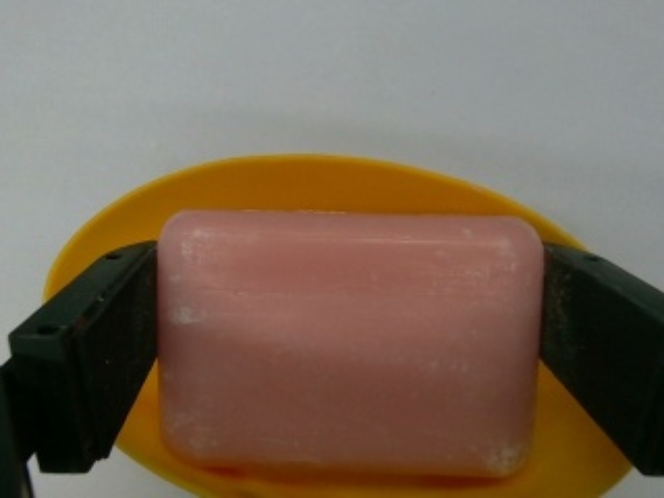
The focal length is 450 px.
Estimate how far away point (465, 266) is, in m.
0.08
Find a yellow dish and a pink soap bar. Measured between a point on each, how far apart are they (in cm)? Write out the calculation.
Yellow dish: pixel (577, 463), depth ≈ 7.4 cm
Pink soap bar: pixel (347, 349), depth ≈ 7.8 cm
Offset in the image plane ≈ 4.2 cm
Depth offset = 7.8 - 7.4 = 0.4 cm
Straight-line distance = √(offset in the image plane² + depth offset²) = √(4.2² + 0.4²) = 4.2 cm
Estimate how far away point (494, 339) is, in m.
0.08
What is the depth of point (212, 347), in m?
0.08
